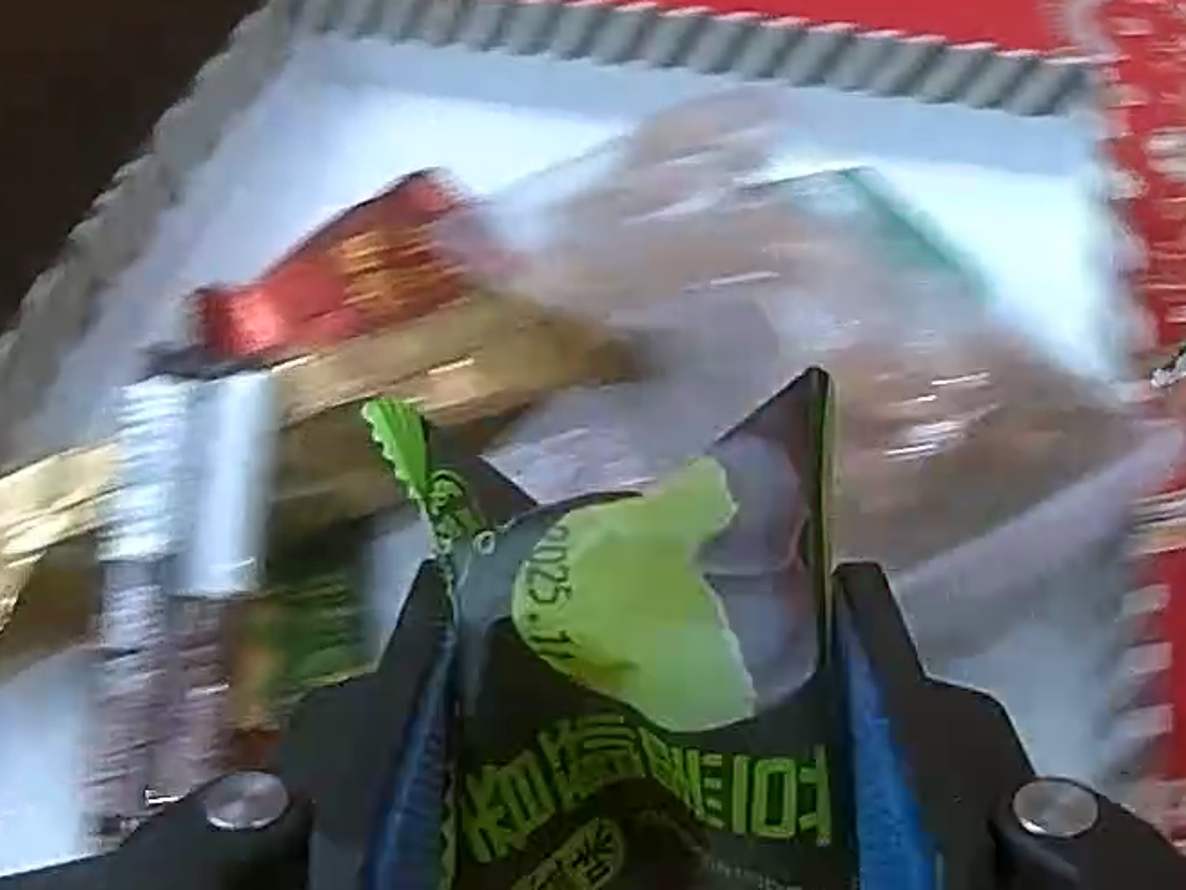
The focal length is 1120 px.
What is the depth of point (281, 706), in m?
0.178
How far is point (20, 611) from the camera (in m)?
0.164
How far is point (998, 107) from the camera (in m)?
0.268
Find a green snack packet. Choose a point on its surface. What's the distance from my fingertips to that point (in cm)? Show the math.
Where the fingertips would meet: at (641, 609), depth ~ 13.1 cm
Green snack packet: at (651, 736), depth ~ 9.6 cm
Ahead = object depth - fingertip depth = 9.6 - 13.1 = -3.5 cm
Right of the fingertips ~ 0.1 cm
Down from the fingertips ~ 0.3 cm
Total distance = sqrt(ahead**2 + right**2 + down**2) = sqrt((-3.5)**2 + 0.1**2 + 0.3**2) = 3.5 cm
